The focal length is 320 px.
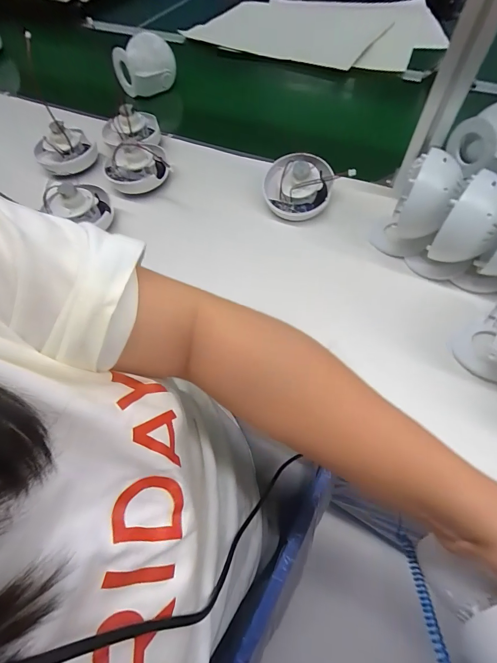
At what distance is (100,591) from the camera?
0.155 metres

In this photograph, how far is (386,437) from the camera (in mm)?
201

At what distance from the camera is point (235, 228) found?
558 millimetres

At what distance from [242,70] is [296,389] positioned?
1028 millimetres

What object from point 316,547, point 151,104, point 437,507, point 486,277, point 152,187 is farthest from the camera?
point 151,104

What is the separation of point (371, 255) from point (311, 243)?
9.2 cm

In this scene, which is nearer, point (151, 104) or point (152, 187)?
point (152, 187)

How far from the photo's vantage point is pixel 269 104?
3.307ft

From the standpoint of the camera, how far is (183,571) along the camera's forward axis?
0.188 m

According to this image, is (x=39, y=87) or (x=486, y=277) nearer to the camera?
(x=486, y=277)

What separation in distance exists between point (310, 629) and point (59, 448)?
0.735 metres

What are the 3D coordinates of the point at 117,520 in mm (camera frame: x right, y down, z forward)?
(-70, 101, 172)

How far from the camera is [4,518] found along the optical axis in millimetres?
129

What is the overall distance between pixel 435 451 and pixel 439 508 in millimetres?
34

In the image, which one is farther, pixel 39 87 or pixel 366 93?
pixel 39 87

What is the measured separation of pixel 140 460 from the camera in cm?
18.3

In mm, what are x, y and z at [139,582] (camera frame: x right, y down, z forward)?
(-57, 131, 169)

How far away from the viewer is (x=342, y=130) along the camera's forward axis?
0.971m

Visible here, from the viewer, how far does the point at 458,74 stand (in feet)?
1.242

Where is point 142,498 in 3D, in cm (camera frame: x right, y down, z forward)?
(-6.0, 9.5, 18.4)

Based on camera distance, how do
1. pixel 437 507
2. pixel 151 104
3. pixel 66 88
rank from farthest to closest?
1. pixel 66 88
2. pixel 151 104
3. pixel 437 507

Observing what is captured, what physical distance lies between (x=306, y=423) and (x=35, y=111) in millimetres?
980

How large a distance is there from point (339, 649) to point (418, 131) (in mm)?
886
